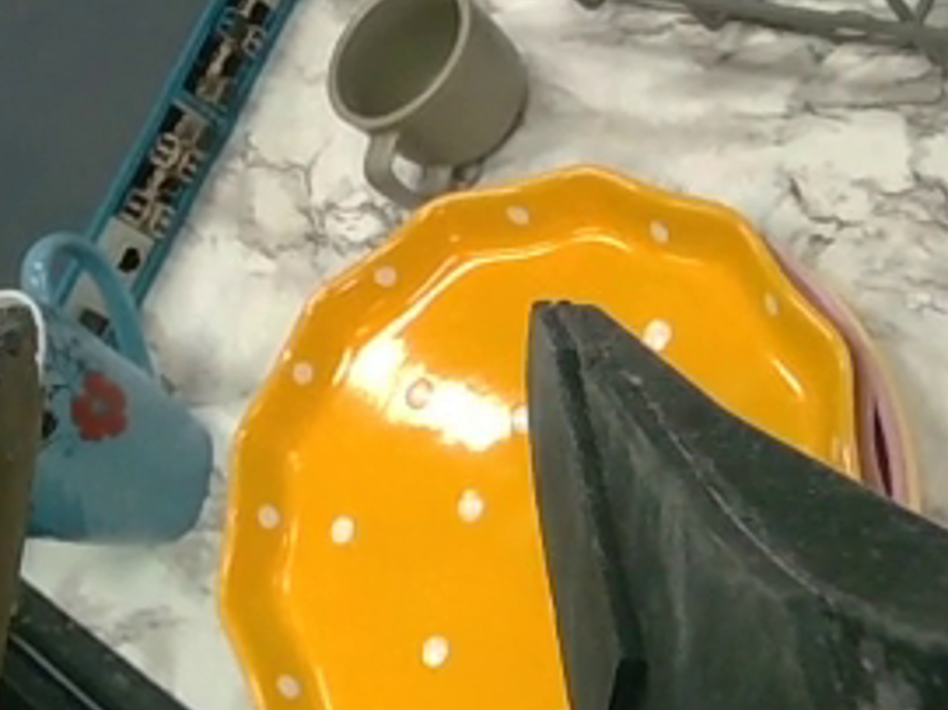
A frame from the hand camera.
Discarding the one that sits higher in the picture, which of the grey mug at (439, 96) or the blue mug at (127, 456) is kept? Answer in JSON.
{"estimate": "the blue mug"}
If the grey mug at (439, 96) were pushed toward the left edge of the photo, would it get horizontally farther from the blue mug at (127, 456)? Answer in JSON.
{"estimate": "no"}
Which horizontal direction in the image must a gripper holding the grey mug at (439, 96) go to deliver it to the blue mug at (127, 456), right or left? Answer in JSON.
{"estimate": "left"}
